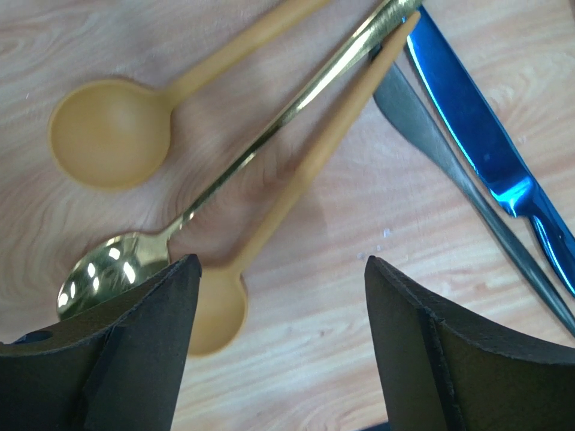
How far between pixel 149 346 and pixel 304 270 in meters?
0.107

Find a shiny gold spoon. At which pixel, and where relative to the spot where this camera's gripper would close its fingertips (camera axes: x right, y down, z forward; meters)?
(106, 269), offset (-0.081, 0.005, 0.029)

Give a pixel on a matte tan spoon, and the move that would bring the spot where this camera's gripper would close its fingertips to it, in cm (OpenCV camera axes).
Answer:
(106,134), offset (-6.8, -5.2, 0.0)

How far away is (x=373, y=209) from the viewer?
0.183 metres

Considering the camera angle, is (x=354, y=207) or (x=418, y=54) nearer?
(x=418, y=54)

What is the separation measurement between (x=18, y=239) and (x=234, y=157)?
4.09 inches

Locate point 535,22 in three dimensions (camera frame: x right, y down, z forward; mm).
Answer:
(101, -79, 159)

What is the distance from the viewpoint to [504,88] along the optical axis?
6.61 inches

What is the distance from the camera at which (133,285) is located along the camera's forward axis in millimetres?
181

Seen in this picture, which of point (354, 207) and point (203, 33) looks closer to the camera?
point (203, 33)

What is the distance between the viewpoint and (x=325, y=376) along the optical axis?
21.9 centimetres

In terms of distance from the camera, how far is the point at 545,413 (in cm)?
5.2

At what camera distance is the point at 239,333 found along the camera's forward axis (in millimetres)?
202

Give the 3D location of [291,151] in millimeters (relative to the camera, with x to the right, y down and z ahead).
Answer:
(2, -28, 169)

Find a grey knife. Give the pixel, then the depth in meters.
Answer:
(453, 170), 0.178 meters

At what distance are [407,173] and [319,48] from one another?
67 mm

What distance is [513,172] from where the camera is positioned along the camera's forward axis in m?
0.178

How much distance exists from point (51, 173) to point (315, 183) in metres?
0.113

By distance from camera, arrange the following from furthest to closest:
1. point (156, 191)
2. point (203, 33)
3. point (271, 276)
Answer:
point (271, 276)
point (156, 191)
point (203, 33)

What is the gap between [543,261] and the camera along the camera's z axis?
203 millimetres

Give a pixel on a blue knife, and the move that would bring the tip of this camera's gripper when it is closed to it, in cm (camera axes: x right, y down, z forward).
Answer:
(480, 143), offset (8.8, -5.2, 2.3)
